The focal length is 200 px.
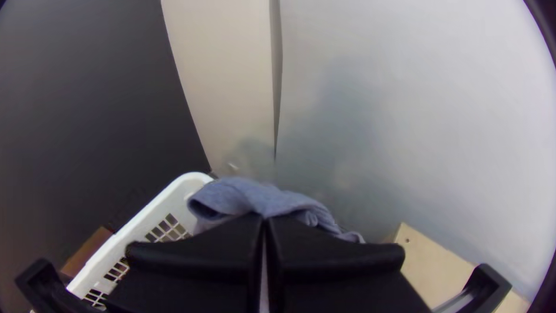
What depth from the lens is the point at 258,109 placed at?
1.951 feet

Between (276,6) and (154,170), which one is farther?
(154,170)

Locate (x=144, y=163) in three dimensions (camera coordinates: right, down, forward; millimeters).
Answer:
(-635, 31, 822)

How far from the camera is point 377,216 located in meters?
0.505

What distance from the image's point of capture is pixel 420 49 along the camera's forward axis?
23.1cm

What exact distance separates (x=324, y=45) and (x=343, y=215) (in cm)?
49.3

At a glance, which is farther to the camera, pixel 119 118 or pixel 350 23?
pixel 119 118

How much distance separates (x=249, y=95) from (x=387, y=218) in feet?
1.741

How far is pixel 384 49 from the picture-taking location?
275mm

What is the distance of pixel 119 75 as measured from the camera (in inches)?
22.19

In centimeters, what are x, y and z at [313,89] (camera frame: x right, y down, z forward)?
(7.8, -14.6, 42.7)

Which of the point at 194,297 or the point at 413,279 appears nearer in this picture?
the point at 194,297

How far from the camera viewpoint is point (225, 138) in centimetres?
84.8

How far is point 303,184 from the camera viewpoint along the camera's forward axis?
0.661 m

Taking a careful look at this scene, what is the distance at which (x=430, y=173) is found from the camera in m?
0.337

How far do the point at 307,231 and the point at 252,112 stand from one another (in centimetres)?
58.7

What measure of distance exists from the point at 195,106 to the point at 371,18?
817 millimetres
